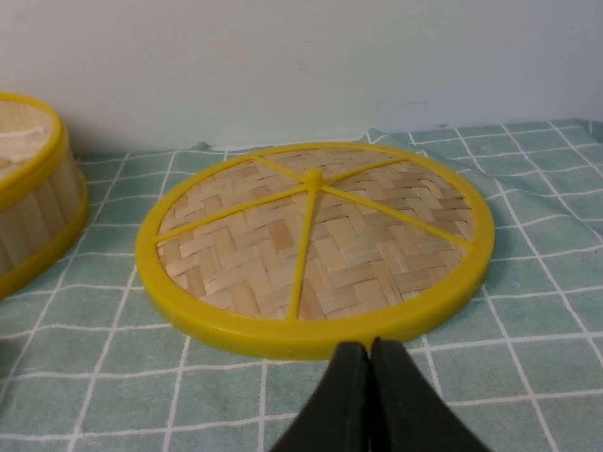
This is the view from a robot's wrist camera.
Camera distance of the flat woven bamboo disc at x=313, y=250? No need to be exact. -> 35 centimeters.
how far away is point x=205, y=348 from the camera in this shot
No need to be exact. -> 32 centimeters.
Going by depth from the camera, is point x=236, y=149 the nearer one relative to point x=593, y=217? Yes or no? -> No.
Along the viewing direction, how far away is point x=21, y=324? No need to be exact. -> 35 centimeters.
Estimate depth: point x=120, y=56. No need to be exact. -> 49 centimeters.
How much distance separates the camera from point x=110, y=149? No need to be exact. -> 55 centimeters.
